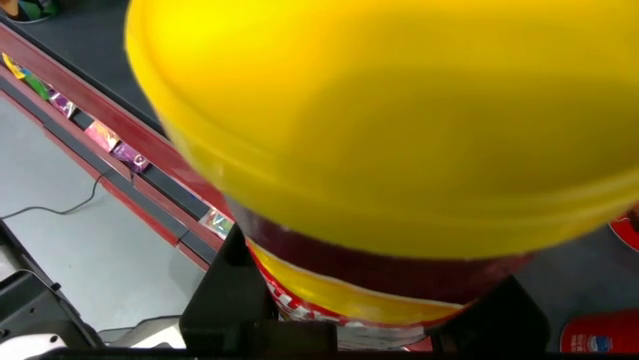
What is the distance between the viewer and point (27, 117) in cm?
145.8

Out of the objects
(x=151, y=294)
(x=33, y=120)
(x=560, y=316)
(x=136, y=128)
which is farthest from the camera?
(x=33, y=120)

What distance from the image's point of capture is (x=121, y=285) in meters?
1.168

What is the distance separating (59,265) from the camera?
1211 mm

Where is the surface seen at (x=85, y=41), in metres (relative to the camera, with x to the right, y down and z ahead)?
(-0.303, -0.182, 0.429)

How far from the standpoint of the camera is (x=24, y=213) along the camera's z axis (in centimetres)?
130.1

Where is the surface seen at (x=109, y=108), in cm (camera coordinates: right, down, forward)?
(-24.1, -8.4, 38.1)

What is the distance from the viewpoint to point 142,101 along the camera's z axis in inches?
14.61

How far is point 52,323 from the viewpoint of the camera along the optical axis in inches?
17.22

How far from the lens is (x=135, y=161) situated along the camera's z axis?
0.815 meters

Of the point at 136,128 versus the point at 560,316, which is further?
the point at 136,128

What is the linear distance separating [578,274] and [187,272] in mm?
1149

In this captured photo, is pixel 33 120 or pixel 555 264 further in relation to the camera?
pixel 33 120

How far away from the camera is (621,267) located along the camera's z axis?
27.9 cm

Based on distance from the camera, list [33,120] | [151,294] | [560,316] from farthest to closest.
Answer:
[33,120], [151,294], [560,316]

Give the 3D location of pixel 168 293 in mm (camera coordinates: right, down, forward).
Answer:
(-520, 393, 1147)

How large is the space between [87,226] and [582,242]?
148.6 centimetres

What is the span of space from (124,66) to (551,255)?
1.641 ft

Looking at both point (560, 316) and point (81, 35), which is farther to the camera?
point (81, 35)

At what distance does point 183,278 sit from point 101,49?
0.923 meters

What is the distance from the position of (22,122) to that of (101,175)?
0.554 meters

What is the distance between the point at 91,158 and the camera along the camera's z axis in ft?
4.224

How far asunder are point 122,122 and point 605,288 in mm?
497
